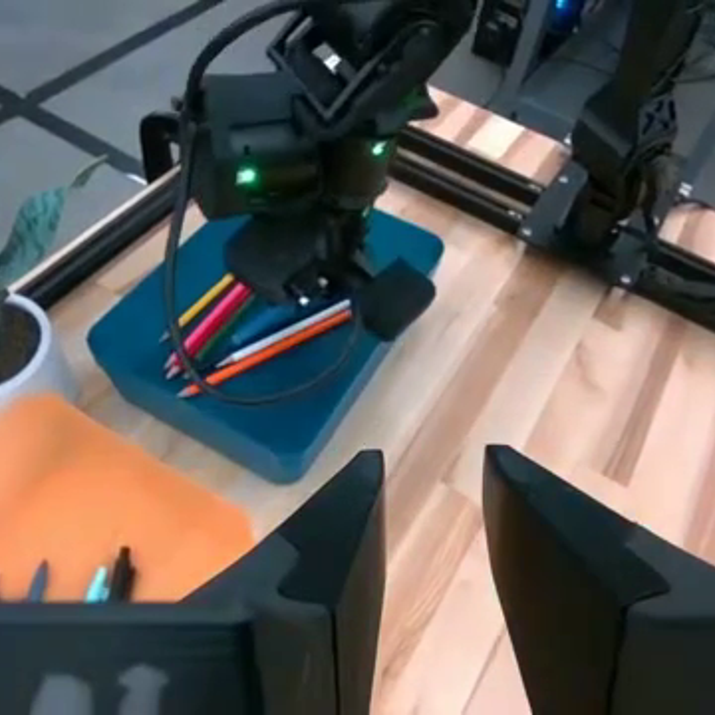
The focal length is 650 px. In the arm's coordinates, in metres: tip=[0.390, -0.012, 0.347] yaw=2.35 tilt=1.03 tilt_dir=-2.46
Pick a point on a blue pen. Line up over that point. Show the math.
Blue pen: pixel (98, 578)
Where the gripper would land: below the picture
Gap right in the picture ≈ -0.137 m
Gap up in the picture ≈ 0.100 m
Picture right, in the arm's axes = (cos(yaw), sin(yaw)) = (cos(2.35), sin(2.35)) = (-0.703, 0.711)
Picture up, in the arm's axes = (-sin(yaw), cos(yaw)) = (-0.711, -0.703)
Move = gap right × picture right + gap up × picture up = -0.137 × (-0.703, 0.711) + 0.100 × (-0.711, -0.703) = (0.025, -0.168) m
New position = tip + move = (0.390, -0.012) + (0.025, -0.168) = (0.415, -0.180) m
Length of the move = √(0.025² + (-0.168)²) = 0.170 m
Lined up already (within 0.02 m)? 0.170 ≥ 0.02, so no
